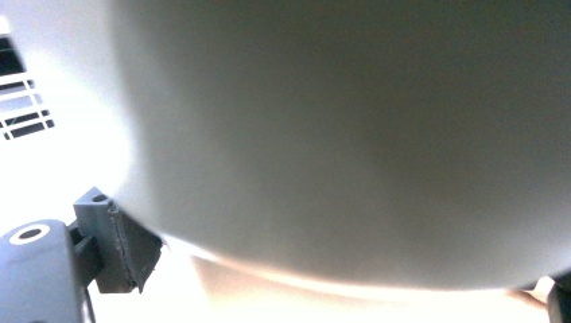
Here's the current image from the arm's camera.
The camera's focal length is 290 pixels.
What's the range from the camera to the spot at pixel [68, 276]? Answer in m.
0.057
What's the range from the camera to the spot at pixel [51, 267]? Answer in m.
0.060
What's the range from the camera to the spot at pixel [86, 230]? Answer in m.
0.074
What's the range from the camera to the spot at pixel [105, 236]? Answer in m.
0.074
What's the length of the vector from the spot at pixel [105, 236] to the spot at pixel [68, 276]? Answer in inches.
0.7
